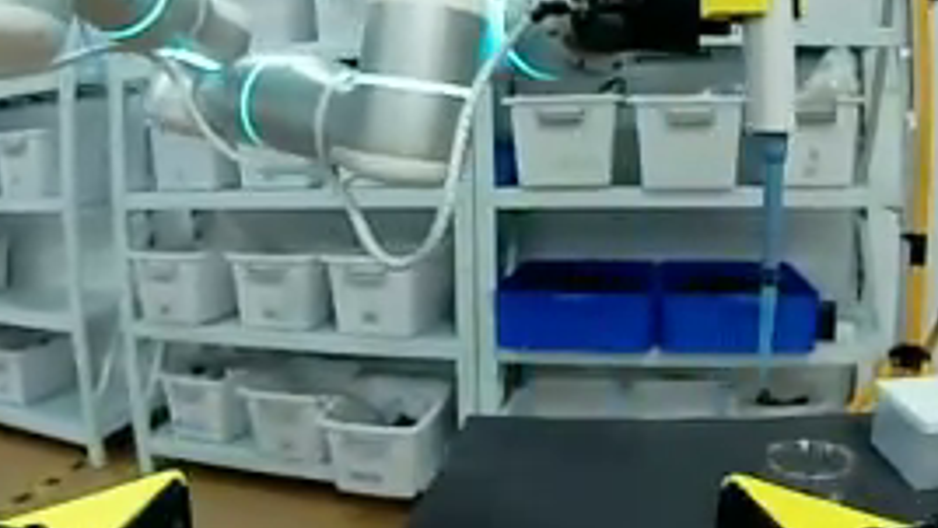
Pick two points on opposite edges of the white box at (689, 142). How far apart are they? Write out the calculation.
Physical size ≈ 22.7 cm
Edge pixels: (689, 96), (689, 187)
Size in the image = 187 − 96 = 91 px
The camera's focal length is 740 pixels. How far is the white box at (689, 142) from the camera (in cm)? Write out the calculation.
Depth = focal length × physical size / size in the image = 740 × 22.7 / 91 = 184.6 cm
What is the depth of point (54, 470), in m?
2.251
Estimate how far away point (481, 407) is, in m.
2.020
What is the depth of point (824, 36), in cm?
169.5
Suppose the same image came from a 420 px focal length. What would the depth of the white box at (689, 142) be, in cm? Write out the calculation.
Depth = focal length × physical size / size in the image = 420 × 22.7 / 91 = 104.8 cm
